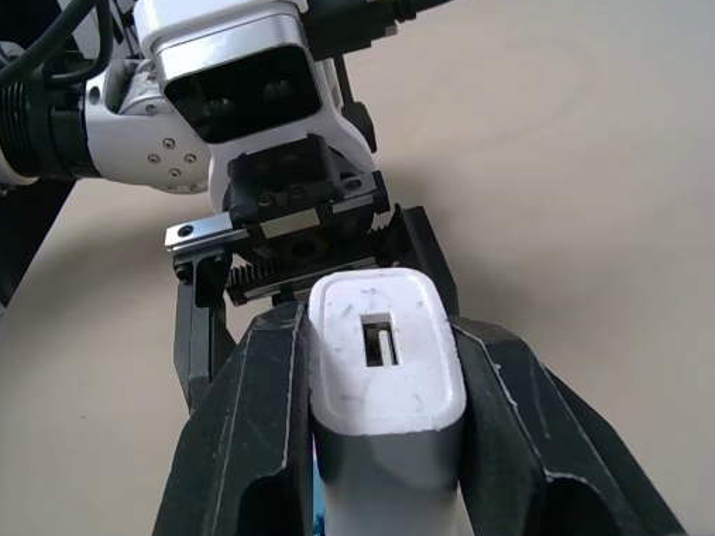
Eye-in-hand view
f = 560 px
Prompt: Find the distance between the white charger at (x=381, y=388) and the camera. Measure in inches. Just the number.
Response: 3.1

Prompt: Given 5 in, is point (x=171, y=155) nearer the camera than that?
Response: No.

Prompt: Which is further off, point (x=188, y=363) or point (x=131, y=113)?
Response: point (x=131, y=113)

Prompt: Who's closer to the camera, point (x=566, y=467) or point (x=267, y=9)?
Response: point (x=566, y=467)

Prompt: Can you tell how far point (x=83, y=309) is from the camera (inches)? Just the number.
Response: 11.1

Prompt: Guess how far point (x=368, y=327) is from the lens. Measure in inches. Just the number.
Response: 3.6

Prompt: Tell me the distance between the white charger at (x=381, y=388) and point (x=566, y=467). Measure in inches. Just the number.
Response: 1.1

